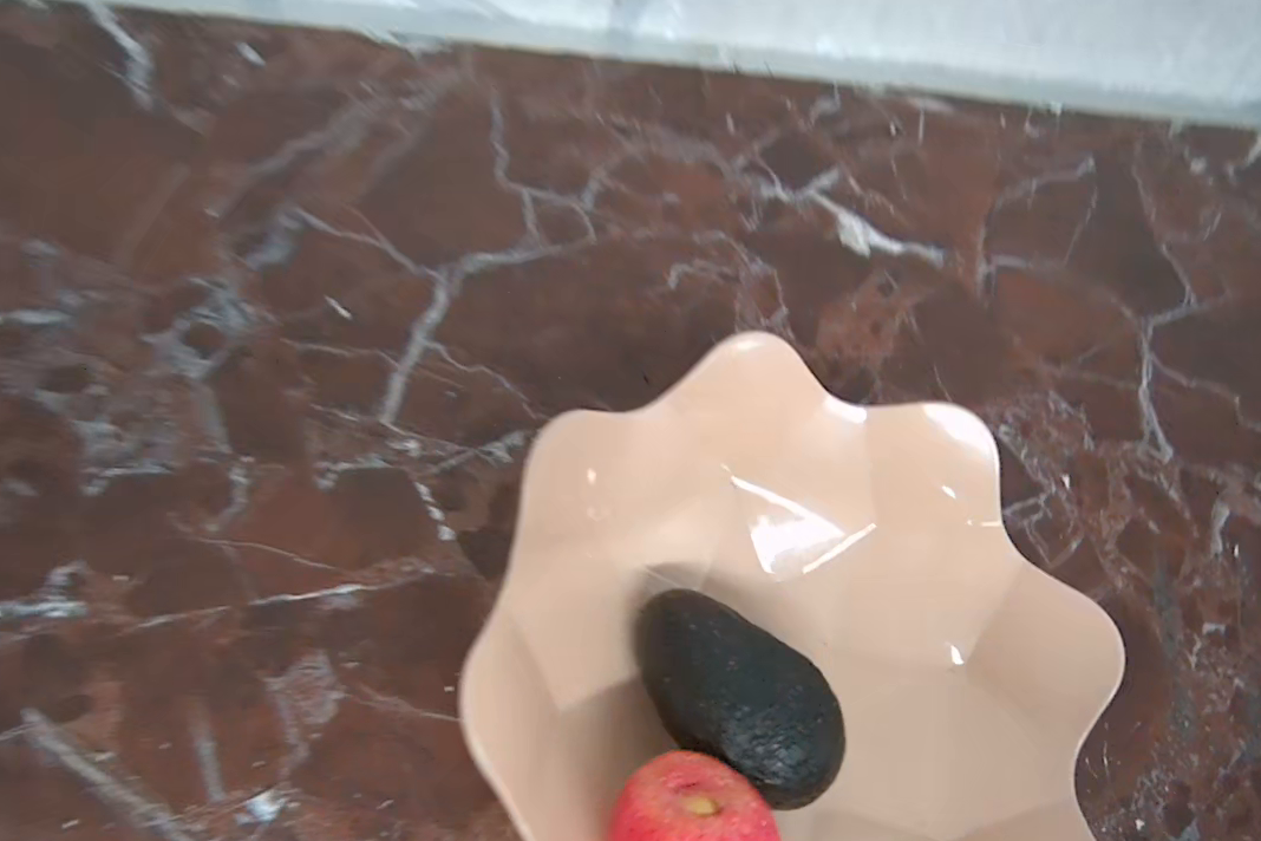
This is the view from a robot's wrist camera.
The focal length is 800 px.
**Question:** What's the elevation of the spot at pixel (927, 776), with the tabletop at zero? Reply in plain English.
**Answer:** Its height is 21 millimetres.

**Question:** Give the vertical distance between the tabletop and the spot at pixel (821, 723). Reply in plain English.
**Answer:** Its height is 58 millimetres.

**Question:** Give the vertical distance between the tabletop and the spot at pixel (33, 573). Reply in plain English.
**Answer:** Its height is 0 millimetres.

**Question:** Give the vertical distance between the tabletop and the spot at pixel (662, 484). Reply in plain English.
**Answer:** It's 34 millimetres up.

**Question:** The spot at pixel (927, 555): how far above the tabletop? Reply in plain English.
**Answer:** It's 35 millimetres up.

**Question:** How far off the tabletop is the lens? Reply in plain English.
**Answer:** The camera is at 330 millimetres.

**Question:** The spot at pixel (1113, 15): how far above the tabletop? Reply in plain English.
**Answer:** Its height is 29 millimetres.

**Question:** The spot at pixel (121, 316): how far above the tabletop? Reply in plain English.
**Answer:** It's 0 millimetres up.

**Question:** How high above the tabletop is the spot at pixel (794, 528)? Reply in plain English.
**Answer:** It's 20 millimetres up.

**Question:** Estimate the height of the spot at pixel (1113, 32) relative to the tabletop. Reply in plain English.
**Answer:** It's 19 millimetres up.

